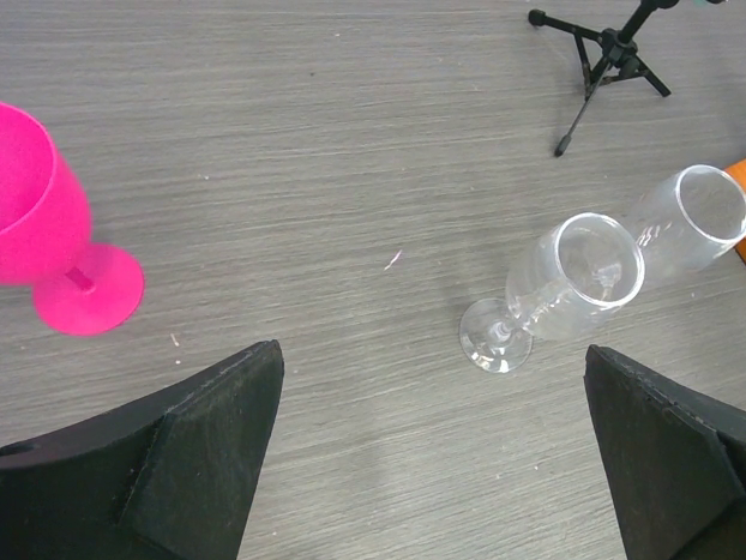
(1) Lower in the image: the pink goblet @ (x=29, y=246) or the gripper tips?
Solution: The gripper tips.
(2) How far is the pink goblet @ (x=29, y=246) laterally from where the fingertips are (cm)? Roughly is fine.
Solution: 20 cm left.
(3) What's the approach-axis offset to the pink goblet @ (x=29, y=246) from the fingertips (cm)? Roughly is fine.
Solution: Approximately 10 cm.
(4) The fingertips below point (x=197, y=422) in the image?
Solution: No.
